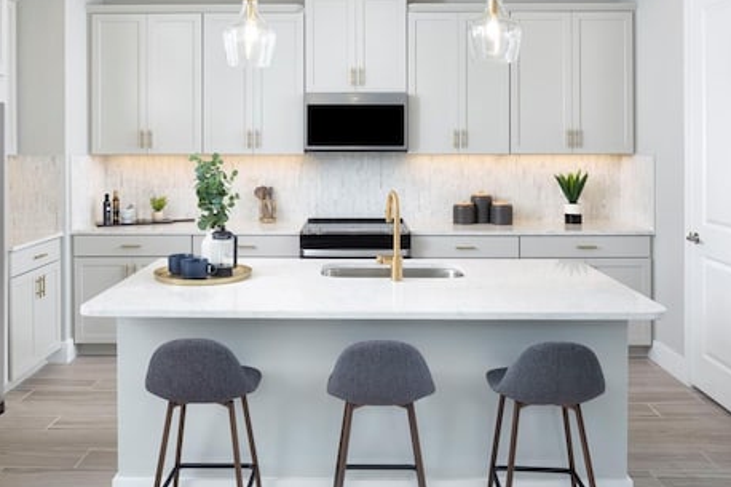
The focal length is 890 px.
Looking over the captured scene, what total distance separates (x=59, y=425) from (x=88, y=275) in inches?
66.2

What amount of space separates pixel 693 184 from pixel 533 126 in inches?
54.7

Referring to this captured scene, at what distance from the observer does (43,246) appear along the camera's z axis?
5595 millimetres

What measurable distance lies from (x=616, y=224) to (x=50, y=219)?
400cm

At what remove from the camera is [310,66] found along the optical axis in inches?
247

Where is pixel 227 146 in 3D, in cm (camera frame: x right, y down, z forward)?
(-99, -70, 636)

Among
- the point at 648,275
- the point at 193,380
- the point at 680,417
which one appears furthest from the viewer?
the point at 648,275

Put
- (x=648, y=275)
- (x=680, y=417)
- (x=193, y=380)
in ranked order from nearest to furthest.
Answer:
(x=193, y=380), (x=680, y=417), (x=648, y=275)

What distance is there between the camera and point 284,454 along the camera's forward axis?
346 cm

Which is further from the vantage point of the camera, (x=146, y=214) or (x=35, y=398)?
(x=146, y=214)

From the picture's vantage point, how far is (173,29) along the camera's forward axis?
20.7 feet

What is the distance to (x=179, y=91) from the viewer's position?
6.34 metres

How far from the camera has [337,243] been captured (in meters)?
5.94

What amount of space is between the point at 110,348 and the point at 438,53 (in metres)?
3.11

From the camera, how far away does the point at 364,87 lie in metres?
6.29

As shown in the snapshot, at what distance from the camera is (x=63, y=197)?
5902 mm

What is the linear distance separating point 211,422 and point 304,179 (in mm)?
3501

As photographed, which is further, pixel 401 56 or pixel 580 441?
pixel 401 56

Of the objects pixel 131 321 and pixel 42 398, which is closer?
pixel 131 321

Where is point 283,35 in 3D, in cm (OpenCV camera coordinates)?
(-58, -147, 628)

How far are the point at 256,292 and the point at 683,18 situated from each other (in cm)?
345

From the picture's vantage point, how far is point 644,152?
624cm

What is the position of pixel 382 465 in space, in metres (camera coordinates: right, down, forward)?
(0.06, 0.85, 3.40)
